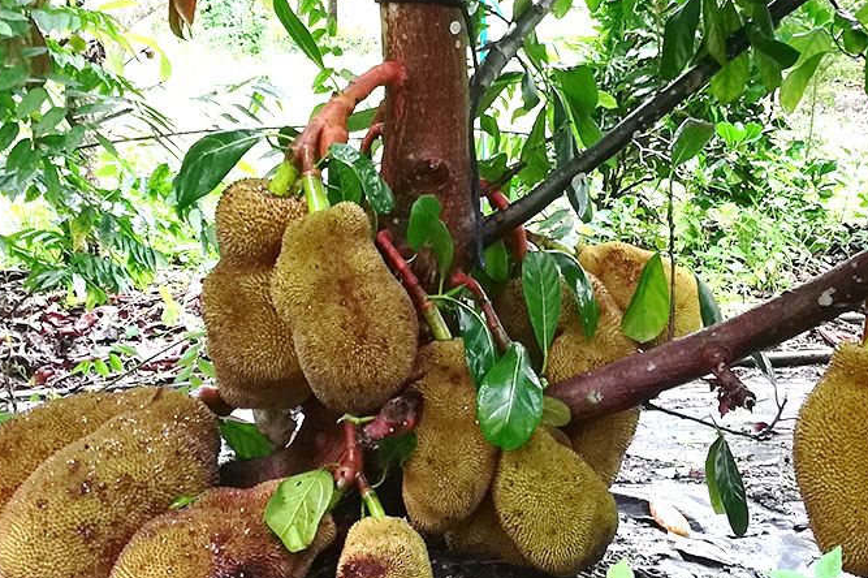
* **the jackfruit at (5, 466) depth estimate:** 2.4 metres.
